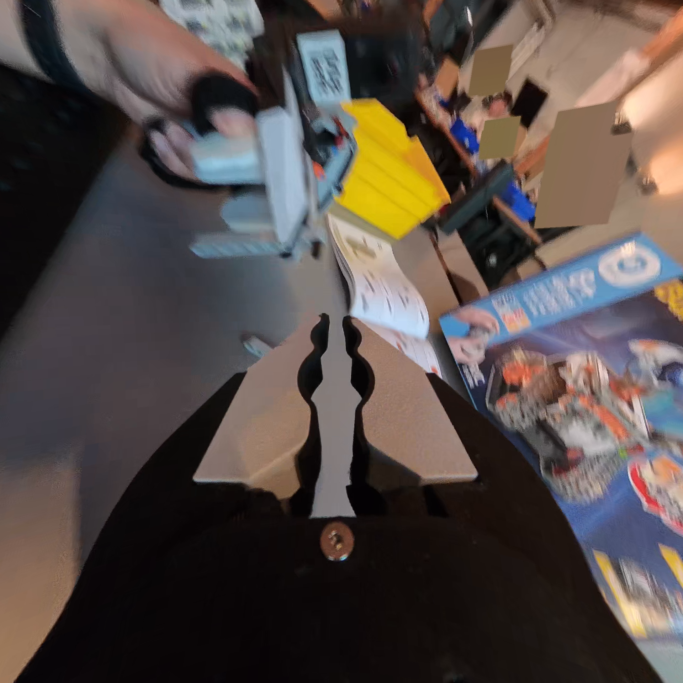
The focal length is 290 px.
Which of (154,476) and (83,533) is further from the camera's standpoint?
(83,533)

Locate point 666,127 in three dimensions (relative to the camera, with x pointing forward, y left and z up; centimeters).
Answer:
(462.3, -524.3, 344.6)

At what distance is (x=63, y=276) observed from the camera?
0.17 m

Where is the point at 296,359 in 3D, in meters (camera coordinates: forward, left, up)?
(0.101, 0.016, -0.006)

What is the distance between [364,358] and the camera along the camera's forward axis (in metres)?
0.10

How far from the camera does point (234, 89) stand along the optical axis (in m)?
0.14

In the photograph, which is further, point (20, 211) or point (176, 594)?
point (20, 211)

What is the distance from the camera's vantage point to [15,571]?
0.354 feet

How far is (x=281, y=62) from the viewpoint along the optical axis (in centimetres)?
14.3

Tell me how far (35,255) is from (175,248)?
8.3 cm

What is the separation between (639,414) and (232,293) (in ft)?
1.20

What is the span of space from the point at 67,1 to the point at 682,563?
21.12 inches

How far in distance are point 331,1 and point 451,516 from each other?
2.06 meters

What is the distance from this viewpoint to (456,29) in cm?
264.2

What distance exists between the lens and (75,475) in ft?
0.43

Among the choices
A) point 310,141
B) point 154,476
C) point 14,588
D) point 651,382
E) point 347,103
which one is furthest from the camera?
point 347,103

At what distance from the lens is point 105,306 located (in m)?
0.17

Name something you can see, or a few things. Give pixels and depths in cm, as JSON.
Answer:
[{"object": "open booklet", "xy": [384, 292], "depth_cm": 33.8}, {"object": "blue toy box", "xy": [572, 388], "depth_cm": 28.1}]
